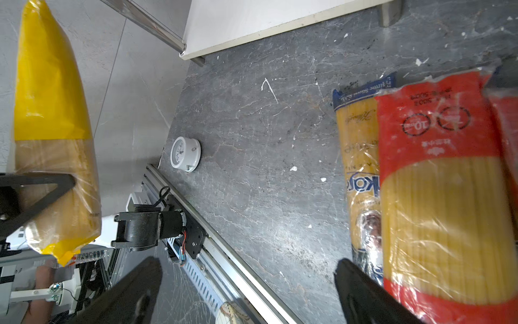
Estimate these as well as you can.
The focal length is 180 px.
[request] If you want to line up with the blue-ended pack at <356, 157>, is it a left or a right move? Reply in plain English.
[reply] Right, judging by the image.
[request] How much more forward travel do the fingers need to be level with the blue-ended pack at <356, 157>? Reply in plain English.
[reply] Something like 0.145 m.
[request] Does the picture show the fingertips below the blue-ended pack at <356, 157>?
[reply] Yes.
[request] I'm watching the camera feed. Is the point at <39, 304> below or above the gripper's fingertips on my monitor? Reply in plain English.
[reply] In the 2D image, the point at <39, 304> is below the gripper's fingertips.
